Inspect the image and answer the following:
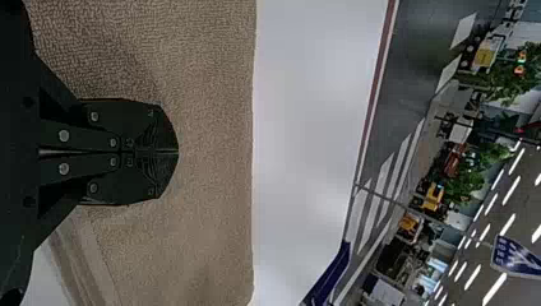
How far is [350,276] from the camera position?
563.0 cm

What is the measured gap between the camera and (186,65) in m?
0.205

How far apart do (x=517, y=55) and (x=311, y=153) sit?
32.999 feet

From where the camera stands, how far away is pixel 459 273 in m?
7.287

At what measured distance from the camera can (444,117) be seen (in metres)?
7.169

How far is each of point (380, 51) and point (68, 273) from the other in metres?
3.074

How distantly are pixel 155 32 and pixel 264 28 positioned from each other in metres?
0.117

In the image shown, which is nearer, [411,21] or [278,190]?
[278,190]

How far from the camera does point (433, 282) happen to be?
7715 mm

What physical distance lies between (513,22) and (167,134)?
498.94 inches

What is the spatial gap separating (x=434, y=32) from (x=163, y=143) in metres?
5.006

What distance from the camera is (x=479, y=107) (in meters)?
8.009

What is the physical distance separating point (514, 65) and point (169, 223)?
9.726 metres

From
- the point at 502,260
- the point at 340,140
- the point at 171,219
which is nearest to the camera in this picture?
the point at 171,219

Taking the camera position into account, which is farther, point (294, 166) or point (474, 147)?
point (474, 147)

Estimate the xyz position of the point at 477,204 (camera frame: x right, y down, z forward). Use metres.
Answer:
(6.609, 1.689, 8.727)

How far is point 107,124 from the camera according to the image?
139 mm

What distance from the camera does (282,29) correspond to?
28.8 centimetres

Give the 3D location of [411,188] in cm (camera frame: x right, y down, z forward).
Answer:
(391.8, 101.1, 765.4)

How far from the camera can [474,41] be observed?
7.011 meters

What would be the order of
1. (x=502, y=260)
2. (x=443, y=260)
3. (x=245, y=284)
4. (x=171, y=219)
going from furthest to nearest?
(x=443, y=260)
(x=502, y=260)
(x=245, y=284)
(x=171, y=219)

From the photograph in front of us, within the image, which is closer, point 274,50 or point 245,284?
point 274,50

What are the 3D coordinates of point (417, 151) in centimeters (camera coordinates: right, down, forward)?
(348.3, -1.7, 650.7)
